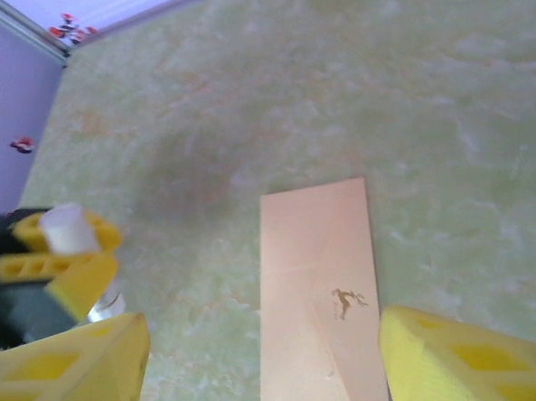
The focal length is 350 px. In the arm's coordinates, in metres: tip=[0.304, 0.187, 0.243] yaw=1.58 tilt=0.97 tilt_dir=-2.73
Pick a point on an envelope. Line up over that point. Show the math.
Envelope: at (321, 355)
Where the gripper would land: (409, 337)
Error right in the image: about -0.072 m
Error up in the image: about -0.011 m
Image right, in the arm's axes = (cos(yaw), sin(yaw)) = (cos(1.58), sin(1.58)) = (-0.009, 1.000)
Image up, in the arm's axes = (-sin(yaw), cos(yaw)) = (-1.000, -0.009)
Move = error right * image right + error up * image up = -0.072 * (-0.009, 1.000) + (-0.011) * (-1.000, -0.009) = (0.012, -0.072) m
New position = tip + move = (0.304, 0.187) + (0.012, -0.072) = (0.316, 0.115) m
Distance to move = sqrt(0.012^2 + (-0.072)^2) = 0.073 m
Lined up before the move (within 0.02 m)? 0.073 >= 0.02, so no
